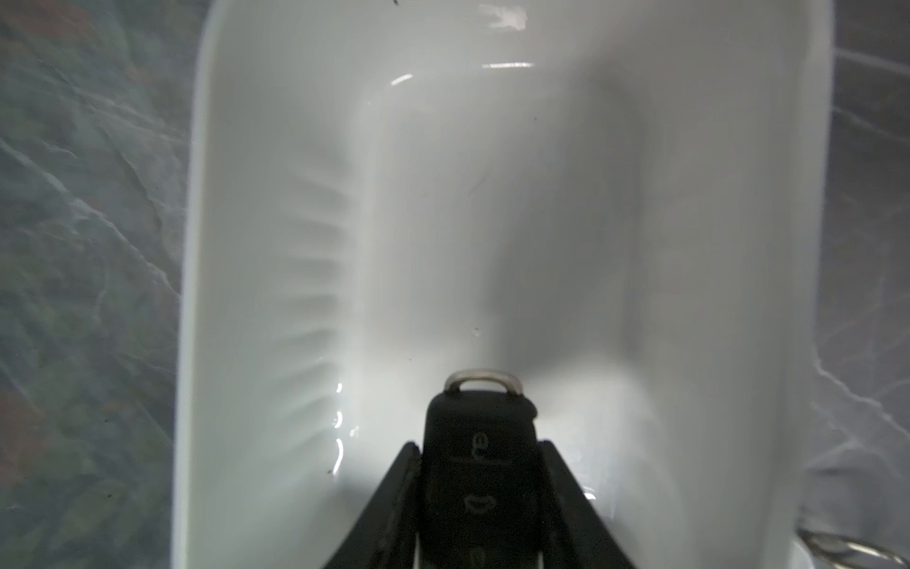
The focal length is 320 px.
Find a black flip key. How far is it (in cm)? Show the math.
Pixel: (478, 524)
Edge pixels: (422, 469), (538, 469)
Apparent size = 538 - 422 = 116 px
True size ≈ 2.8 cm
Depth = focal length · true size / apparent size = 320 · 2.8 / 116 = 7.7 cm
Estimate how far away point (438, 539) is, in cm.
7.4
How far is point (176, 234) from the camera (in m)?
0.19
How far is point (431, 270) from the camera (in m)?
0.15
